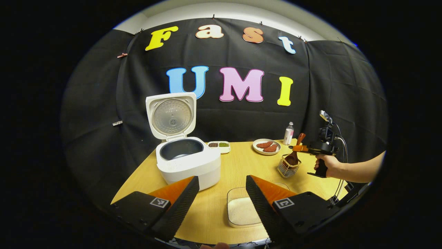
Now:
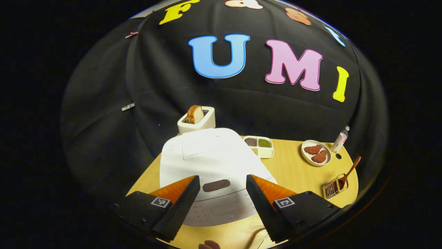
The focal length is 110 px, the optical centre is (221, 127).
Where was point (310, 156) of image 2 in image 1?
[261, 149]
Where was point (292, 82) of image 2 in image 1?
[240, 98]
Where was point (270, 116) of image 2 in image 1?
[226, 125]
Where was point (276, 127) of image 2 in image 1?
[232, 134]
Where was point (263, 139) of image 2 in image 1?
[223, 142]
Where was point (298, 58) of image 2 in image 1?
[243, 79]
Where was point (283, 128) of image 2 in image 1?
[238, 134]
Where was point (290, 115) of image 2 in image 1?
[242, 123]
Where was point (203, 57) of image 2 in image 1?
[176, 85]
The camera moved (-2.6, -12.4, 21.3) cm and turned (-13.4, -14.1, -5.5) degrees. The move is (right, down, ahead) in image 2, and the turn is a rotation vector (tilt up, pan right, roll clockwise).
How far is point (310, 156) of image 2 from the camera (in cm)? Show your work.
In image 1: (261, 149)
Lens distortion: too large to triangulate
Depth by eye ≈ 42.2 cm
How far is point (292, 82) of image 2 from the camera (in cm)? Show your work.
In image 1: (240, 98)
Lens distortion: too large to triangulate
Depth by eye ≈ 45.2 cm
